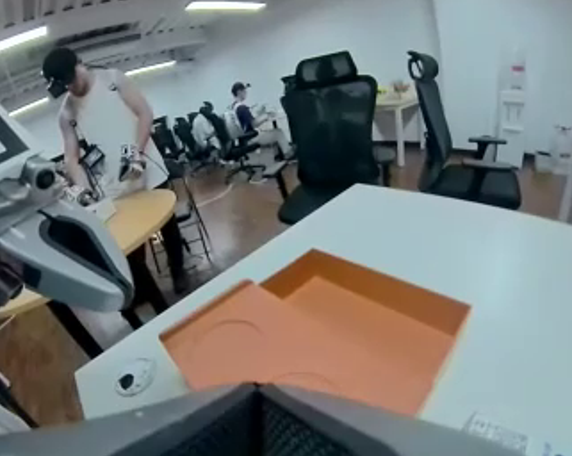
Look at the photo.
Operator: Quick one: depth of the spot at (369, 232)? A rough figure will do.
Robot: 21 inches
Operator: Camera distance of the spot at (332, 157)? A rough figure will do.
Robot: 58 inches
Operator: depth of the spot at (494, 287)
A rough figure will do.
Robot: 13 inches
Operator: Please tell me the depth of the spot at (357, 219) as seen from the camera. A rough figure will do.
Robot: 23 inches
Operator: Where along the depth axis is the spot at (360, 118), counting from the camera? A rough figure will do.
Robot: 53 inches
